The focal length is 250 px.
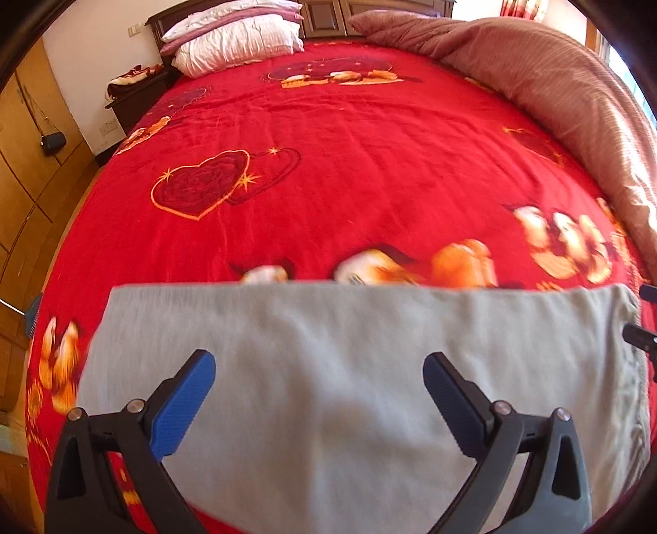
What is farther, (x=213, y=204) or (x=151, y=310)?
(x=213, y=204)

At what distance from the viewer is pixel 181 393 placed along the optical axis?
0.08 metres

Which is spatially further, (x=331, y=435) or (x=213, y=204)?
(x=213, y=204)

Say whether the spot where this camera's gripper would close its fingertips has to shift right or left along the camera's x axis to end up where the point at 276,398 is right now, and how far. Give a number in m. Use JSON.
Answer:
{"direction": "left", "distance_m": 0.023}

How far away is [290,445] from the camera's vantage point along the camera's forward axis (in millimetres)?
114

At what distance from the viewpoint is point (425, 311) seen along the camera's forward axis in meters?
0.15

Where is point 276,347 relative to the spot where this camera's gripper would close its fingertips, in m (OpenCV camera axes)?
(-0.024, 0.005, 0.013)

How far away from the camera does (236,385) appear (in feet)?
0.45

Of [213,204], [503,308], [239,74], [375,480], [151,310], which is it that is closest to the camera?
[375,480]

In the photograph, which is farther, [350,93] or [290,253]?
[350,93]

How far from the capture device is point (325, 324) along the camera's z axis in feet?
0.49

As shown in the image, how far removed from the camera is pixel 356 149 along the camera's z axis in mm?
263

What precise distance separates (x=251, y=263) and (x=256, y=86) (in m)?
0.56

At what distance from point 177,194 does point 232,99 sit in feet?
1.22

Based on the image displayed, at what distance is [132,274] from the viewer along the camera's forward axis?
196mm

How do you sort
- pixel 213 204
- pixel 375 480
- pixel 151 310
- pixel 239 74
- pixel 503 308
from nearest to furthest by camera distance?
pixel 375 480 → pixel 503 308 → pixel 151 310 → pixel 213 204 → pixel 239 74

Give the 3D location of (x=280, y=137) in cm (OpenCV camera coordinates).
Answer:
(-5.1, -19.3, 29.8)

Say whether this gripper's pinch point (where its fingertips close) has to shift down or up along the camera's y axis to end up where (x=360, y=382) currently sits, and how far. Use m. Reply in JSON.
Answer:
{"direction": "down", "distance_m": 0.020}

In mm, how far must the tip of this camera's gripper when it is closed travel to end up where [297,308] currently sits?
35

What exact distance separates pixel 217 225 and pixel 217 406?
15.9 cm

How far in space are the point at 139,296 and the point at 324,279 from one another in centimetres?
15.8

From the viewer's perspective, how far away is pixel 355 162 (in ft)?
0.81

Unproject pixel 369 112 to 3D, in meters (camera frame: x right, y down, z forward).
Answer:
(0.081, -0.262, 0.322)

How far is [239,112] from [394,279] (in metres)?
0.43

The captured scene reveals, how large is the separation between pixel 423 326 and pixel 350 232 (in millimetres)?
93

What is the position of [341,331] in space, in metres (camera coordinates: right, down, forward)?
(0.014, 0.030, 0.145)

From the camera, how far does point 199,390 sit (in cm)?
9.1
